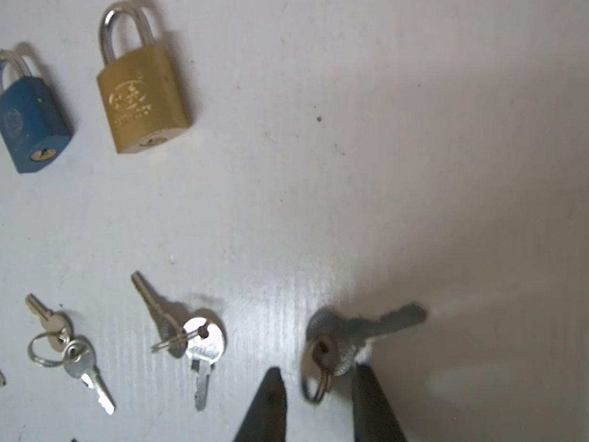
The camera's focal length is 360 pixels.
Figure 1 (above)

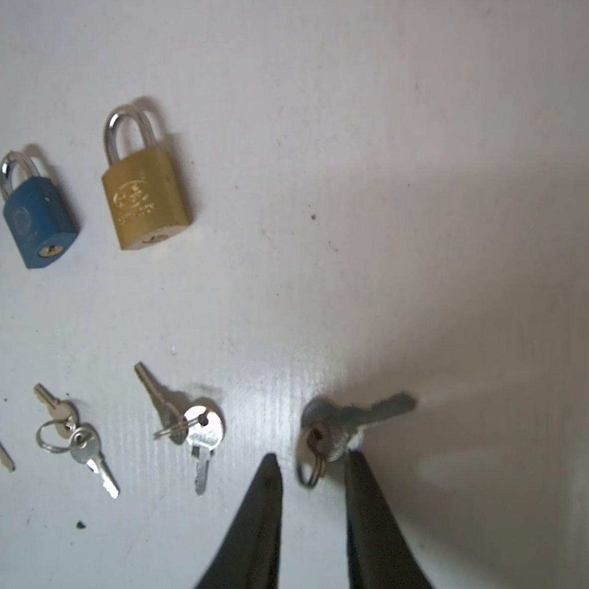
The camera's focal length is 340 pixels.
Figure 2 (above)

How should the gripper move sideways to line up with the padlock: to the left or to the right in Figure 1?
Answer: left
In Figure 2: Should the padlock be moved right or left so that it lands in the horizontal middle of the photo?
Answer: right
